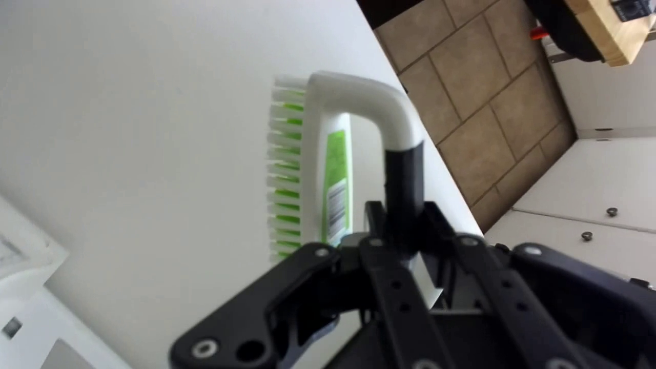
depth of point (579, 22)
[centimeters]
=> Close to 58.1 cm.
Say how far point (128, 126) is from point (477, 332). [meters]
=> About 0.377 m, straight-line.
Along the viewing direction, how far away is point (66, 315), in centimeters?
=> Around 33.7 cm.
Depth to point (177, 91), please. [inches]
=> Point (177, 91) sits about 15.1 in away.
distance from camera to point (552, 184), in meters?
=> Maybe 1.504 m.
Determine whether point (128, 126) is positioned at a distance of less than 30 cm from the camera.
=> No
